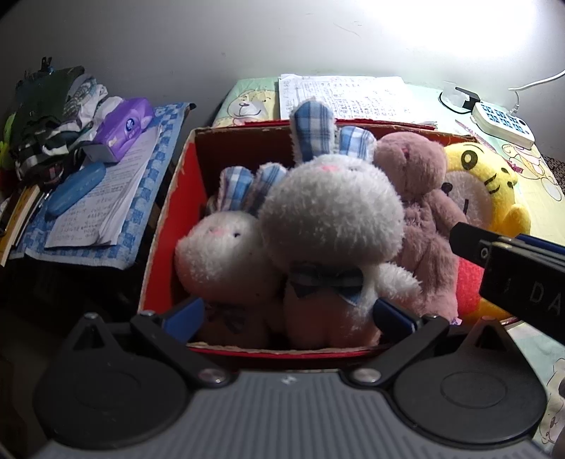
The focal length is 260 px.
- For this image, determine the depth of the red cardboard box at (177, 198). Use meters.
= 0.186
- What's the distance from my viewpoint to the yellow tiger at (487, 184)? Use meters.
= 0.158
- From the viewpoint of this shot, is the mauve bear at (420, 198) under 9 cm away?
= No
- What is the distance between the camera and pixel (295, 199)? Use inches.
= 4.8
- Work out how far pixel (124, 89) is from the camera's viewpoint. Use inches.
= 20.9
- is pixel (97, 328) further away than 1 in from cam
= Yes
